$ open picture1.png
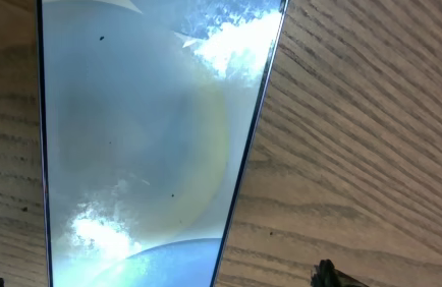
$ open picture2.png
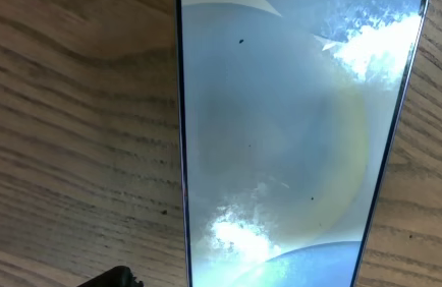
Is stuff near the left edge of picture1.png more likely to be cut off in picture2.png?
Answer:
no
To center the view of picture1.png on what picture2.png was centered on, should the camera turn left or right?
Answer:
left
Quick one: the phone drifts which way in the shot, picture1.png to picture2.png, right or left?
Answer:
right
